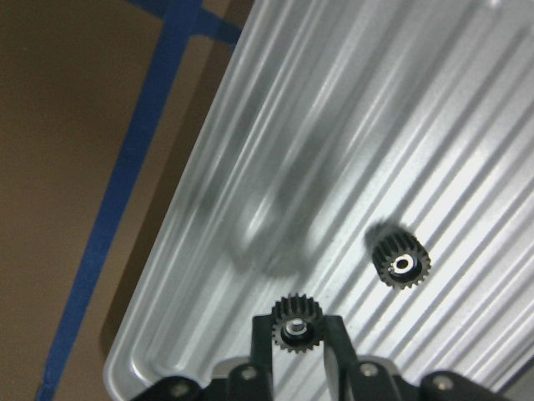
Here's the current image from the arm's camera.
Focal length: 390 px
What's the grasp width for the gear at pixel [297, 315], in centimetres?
1.9 cm
